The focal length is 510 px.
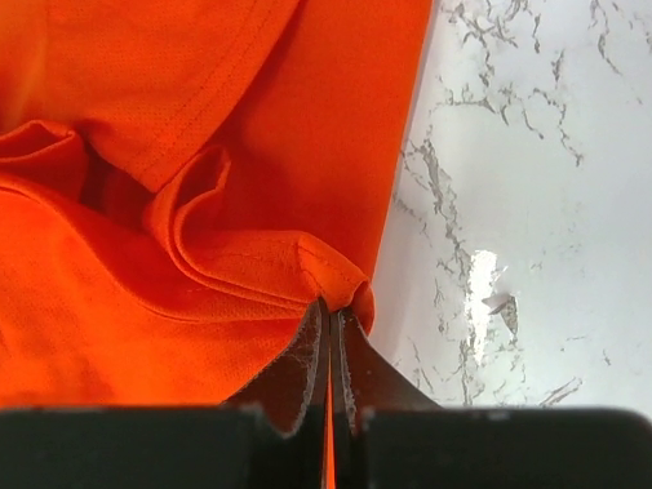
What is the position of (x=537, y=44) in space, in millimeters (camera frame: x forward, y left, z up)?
(176, -75, 71)

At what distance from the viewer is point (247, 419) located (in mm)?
35

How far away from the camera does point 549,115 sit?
179mm

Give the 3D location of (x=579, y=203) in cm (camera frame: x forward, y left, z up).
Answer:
(18.3, -9.3, 1.5)

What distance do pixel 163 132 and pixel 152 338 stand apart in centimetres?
7.5

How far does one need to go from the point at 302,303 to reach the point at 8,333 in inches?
4.81

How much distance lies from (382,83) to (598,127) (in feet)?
0.258

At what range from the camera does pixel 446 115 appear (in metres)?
0.185

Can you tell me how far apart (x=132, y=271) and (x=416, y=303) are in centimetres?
10.7

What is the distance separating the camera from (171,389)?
190mm

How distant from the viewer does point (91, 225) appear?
180 mm

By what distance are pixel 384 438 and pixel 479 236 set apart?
16.8 centimetres

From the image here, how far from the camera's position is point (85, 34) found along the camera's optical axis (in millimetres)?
190

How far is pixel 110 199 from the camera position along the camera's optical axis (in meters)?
0.197

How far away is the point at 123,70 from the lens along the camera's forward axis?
0.615ft

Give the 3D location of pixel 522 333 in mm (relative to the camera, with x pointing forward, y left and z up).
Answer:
(194, -77, -35)

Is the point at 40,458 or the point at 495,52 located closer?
the point at 40,458

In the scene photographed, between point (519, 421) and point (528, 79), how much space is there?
0.172 m

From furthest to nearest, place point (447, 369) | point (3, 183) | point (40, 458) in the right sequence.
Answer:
point (447, 369) → point (3, 183) → point (40, 458)

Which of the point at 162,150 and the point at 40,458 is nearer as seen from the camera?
the point at 40,458

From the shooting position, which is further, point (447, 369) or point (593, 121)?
point (447, 369)

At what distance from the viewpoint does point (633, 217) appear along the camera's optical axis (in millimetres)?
181

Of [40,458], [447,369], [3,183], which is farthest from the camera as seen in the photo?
[447,369]
